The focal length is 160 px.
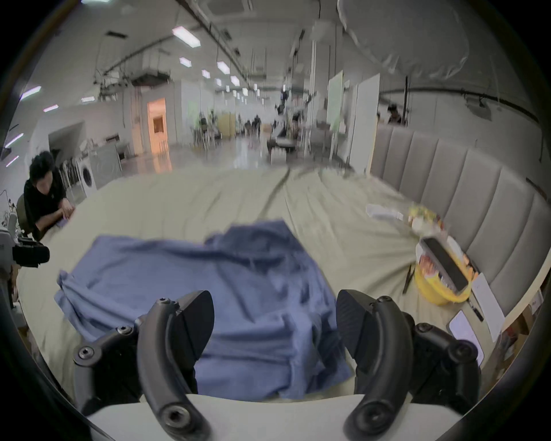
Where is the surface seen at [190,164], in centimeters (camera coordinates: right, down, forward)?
(-196.7, -129.3, 330.9)

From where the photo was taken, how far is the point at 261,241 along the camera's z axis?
1.057 ft

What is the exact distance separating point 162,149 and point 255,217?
7.46 meters

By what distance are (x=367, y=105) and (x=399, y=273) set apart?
2984 millimetres

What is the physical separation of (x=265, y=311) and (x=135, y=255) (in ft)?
1.08

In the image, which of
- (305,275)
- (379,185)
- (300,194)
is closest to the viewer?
(305,275)

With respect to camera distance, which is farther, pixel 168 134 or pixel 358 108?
pixel 168 134

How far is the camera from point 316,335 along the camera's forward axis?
0.19m

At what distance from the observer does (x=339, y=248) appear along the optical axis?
364mm

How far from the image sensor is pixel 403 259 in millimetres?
319

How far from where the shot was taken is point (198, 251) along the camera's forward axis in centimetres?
29.9

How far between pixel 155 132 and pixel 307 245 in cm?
804.4

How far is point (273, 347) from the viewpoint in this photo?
184 millimetres

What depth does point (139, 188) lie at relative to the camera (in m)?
0.68

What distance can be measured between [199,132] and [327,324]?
7.02 m

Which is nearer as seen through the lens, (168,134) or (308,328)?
(308,328)

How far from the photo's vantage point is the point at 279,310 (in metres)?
0.24

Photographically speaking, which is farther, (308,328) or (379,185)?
(379,185)

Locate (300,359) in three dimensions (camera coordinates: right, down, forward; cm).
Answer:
(3.3, 18.3, 16.3)

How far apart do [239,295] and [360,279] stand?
234 millimetres

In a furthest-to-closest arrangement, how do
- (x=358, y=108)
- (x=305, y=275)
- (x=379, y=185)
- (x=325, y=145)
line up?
1. (x=325, y=145)
2. (x=358, y=108)
3. (x=379, y=185)
4. (x=305, y=275)

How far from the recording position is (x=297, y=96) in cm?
549.4

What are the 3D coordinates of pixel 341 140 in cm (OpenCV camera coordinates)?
(158.8, -193.3, 342.3)
